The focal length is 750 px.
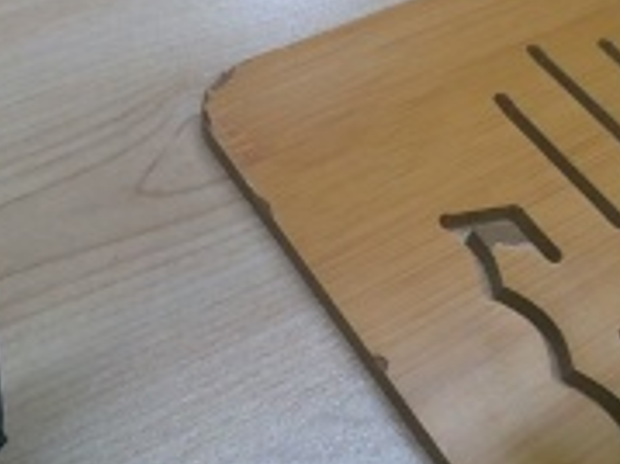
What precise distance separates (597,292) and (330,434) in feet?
0.167

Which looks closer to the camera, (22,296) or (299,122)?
(22,296)

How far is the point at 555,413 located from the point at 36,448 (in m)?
0.077

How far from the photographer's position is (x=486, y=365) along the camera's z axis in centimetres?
11.8

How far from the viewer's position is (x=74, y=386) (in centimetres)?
10.8

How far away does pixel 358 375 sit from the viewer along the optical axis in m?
0.116

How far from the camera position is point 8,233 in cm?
12.0

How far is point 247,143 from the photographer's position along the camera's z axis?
135 mm

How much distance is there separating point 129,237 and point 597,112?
0.303 feet

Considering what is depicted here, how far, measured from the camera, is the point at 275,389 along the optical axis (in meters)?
0.112

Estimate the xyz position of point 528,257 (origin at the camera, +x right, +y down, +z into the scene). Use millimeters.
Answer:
(36, 5, 129)

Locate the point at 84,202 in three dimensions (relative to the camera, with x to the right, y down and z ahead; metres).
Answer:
(-0.039, -0.005, 0.126)

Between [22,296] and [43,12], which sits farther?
[43,12]

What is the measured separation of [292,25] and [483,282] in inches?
2.64

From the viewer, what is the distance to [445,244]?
0.129 m

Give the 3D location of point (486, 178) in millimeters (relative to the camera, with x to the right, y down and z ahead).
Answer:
(31, -9, 137)

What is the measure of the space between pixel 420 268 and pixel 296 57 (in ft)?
0.170

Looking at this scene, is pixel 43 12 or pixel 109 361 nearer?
pixel 109 361

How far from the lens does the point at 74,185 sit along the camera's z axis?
12.7 cm

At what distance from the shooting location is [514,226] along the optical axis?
13.2 cm

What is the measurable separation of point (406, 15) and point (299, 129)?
4.1 centimetres
